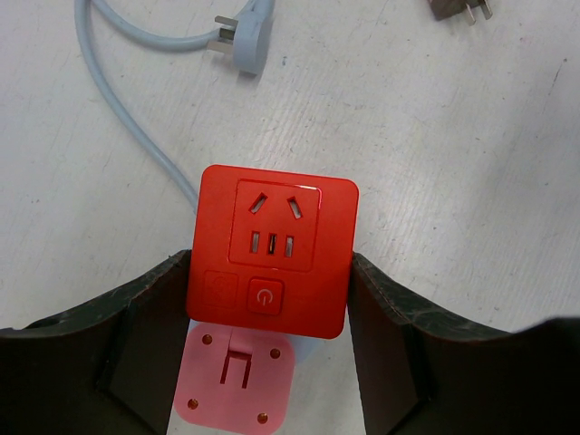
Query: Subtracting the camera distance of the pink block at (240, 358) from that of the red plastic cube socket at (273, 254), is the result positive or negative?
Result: negative
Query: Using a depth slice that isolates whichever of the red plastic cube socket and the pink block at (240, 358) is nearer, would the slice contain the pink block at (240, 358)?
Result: no
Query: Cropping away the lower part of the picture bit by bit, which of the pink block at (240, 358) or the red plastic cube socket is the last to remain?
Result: the red plastic cube socket
